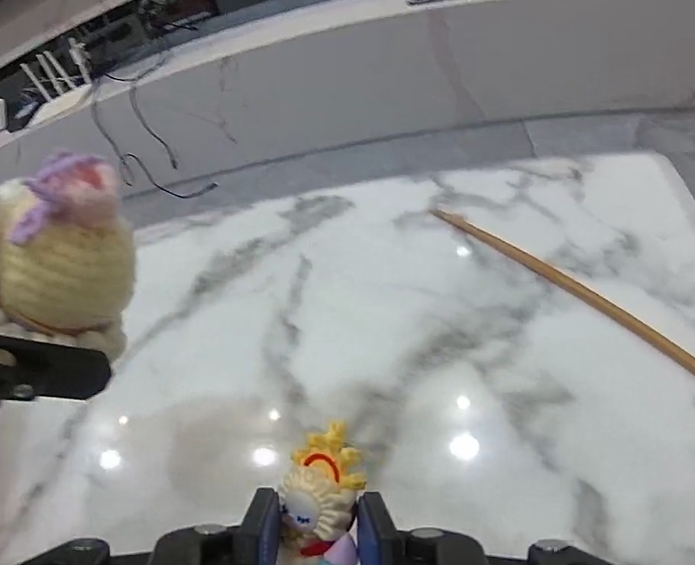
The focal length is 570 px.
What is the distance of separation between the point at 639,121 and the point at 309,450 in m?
1.291

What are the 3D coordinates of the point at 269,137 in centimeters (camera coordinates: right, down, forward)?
(-18.5, -35.9, 136.6)

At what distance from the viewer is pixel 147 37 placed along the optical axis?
1433 mm

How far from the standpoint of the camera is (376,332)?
323 millimetres

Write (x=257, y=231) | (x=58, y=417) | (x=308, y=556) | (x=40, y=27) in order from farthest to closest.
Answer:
(x=40, y=27) > (x=257, y=231) > (x=58, y=417) > (x=308, y=556)

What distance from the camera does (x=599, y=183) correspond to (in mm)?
373

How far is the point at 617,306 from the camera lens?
0.929ft

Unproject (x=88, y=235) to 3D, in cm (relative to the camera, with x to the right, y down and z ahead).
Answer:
(-7.9, -1.6, 16.5)

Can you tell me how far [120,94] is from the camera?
4.263ft

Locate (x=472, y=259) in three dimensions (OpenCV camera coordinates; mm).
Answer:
(77, -15, 348)

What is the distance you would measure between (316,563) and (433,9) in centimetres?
119.8

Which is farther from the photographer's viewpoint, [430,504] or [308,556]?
[430,504]

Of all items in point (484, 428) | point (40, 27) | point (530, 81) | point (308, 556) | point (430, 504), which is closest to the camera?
point (308, 556)

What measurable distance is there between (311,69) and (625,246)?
1055 mm

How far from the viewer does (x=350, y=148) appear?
4.446 ft

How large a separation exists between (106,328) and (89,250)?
1.21 inches

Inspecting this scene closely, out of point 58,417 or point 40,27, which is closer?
point 58,417

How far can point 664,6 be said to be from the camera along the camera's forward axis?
1004mm

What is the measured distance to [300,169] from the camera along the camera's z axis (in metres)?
1.347

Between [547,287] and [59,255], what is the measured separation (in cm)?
25.4

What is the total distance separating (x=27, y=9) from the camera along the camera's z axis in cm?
136.5

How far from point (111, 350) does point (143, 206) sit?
1369mm

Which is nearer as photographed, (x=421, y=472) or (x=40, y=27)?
(x=421, y=472)
